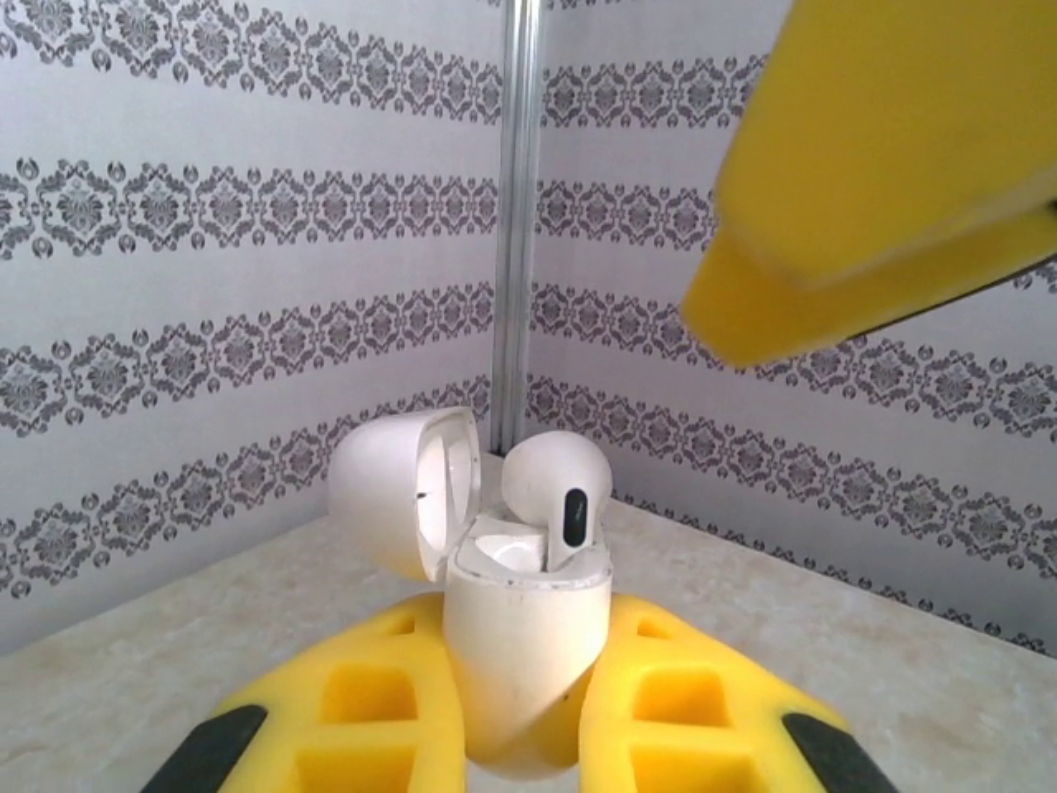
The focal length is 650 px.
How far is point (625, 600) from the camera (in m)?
0.09
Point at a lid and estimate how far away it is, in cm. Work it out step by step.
Pixel: (405, 471)
Opposite edges: (404, 415), (404, 574)
Size in the image = 574 - 415 = 159 px
True size ~ 2.0 cm
Distance from the camera = focal length * true size / size in the image = 650 * 2.0 / 159 = 8.2 cm
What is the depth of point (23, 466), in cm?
50.5
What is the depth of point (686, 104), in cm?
72.3
